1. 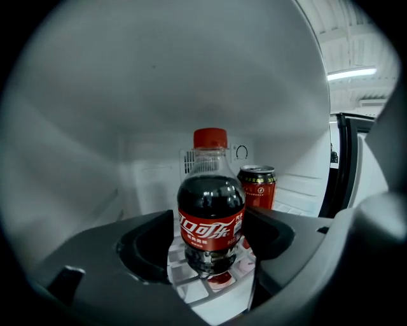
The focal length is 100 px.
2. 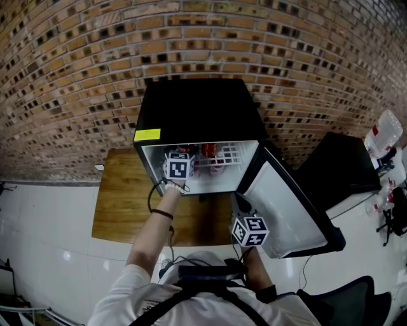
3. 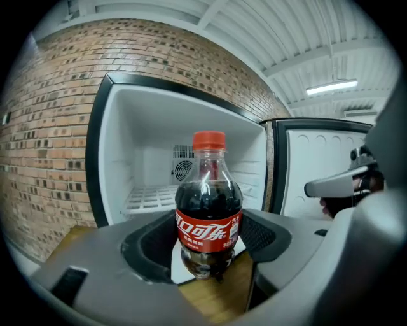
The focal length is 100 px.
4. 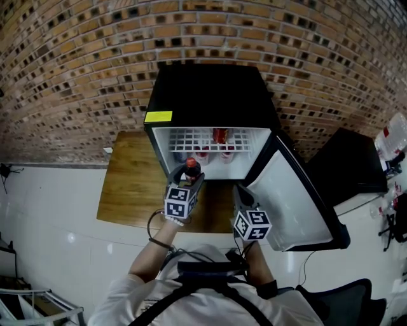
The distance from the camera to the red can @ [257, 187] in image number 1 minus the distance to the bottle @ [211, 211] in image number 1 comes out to 0.051 metres.
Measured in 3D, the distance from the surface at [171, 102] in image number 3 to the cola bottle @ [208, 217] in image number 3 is 0.176 metres.
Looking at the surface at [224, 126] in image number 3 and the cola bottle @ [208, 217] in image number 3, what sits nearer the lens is the cola bottle @ [208, 217] in image number 3.
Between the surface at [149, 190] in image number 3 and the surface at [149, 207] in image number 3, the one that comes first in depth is the surface at [149, 207] in image number 3.
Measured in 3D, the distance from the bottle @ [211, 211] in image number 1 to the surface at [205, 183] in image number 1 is 0.021 metres.
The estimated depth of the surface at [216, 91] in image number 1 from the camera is 0.066 metres.
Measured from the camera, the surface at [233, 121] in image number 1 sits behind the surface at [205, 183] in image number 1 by 0.066 metres.
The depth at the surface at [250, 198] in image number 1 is 0.120 metres.
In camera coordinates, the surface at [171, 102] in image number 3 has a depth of 0.146 metres.
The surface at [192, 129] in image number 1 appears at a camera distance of 0.178 metres.
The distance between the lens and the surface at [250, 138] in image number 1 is 0.249 metres.
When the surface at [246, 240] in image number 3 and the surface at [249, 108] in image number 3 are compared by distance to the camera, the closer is the surface at [246, 240] in image number 3.
